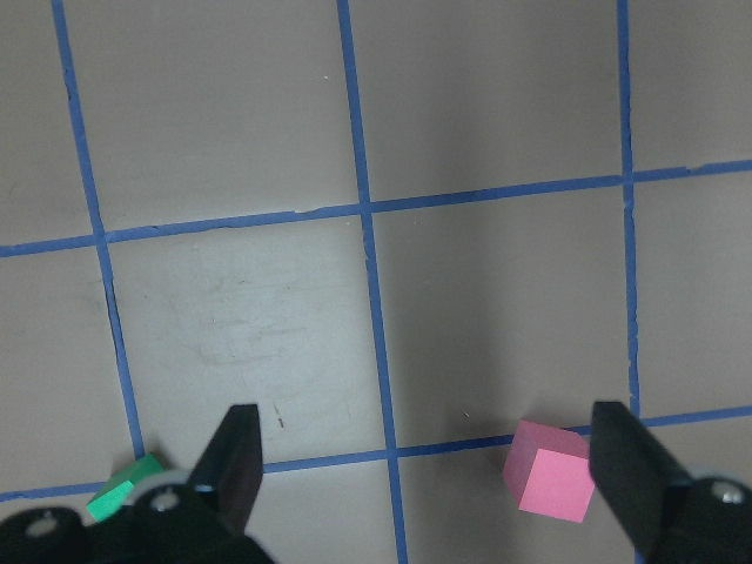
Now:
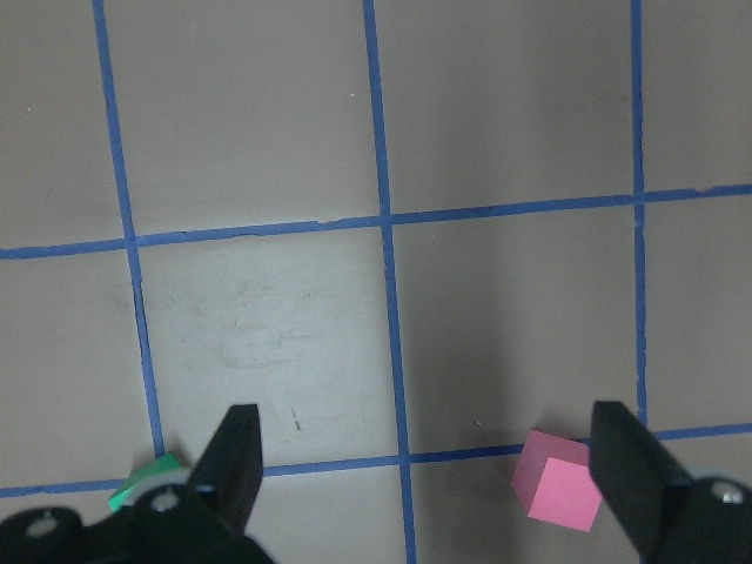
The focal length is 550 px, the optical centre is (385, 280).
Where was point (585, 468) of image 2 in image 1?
[577, 459]
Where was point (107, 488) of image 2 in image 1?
[87, 491]
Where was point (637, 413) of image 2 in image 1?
[630, 401]
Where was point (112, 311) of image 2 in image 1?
[84, 311]
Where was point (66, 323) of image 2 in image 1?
[37, 324]
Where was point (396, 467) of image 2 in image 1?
[384, 461]
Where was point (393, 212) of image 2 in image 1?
[372, 199]
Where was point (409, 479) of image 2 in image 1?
[398, 474]
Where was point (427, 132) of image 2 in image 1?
[405, 114]
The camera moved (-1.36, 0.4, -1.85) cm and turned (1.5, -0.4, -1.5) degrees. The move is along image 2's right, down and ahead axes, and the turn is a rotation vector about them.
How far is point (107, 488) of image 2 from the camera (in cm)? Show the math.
In image 1: (87, 491)
Lens distortion: small
Corrected for the turn = (87, 491) rotated by (-1.5, 0.4, 1.5) degrees = (83, 499)
Parallax in x = 83 - 107 = -24 px
Pixels from centre = 83 - 385 = -302 px
Depth = (focal length · move right - pixels from centre · move ahead) / parallax = (550 · (-1.36) - (-302) · (-1.85)) / (-24) = (-748 - 558.7) / (-24) = -1306.7 / (-24) = 54.4 cm
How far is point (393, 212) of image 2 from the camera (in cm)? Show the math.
In image 1: (372, 199)
Lens distortion: small
Corrected for the turn = (372, 199) rotated by (-1.5, 0.4, 1.5) degrees = (378, 213)
Parallax in x = 378 - 393 = -15 px
Pixels from centre = 378 - 385 = -7 px
Depth = (focal length · move right - pixels from centre · move ahead) / parallax = (550 · (-1.36) - (-7) · (-1.85)) / (-15) = (-748 - 12.95) / (-15) = -760.95 / (-15) = 50.7 cm
